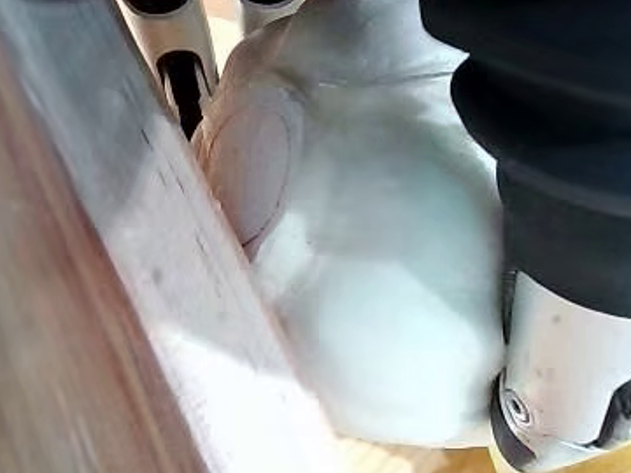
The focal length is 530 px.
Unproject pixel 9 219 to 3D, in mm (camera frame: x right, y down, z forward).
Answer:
(-34, -2, 61)

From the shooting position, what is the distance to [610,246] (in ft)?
0.190

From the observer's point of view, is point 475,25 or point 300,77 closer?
point 475,25

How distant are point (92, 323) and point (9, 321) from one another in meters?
0.015

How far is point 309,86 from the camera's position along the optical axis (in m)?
0.083

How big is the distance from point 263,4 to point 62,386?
102 millimetres

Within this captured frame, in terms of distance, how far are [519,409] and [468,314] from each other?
0.063 ft

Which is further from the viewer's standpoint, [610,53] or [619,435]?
[619,435]

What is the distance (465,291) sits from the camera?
0.070 metres

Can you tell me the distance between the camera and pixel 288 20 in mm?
98

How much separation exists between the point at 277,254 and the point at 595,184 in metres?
0.043

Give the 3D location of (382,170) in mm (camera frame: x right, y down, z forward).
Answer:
(10, -9, 74)

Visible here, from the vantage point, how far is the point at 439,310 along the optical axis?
70 mm

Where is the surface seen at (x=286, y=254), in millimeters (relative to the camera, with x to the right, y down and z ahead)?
(-4, 3, 77)

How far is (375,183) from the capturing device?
74mm

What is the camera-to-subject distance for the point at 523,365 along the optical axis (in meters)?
0.072

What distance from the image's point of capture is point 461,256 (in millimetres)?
70

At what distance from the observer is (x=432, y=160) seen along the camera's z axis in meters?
0.073

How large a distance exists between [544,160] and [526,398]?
0.122ft
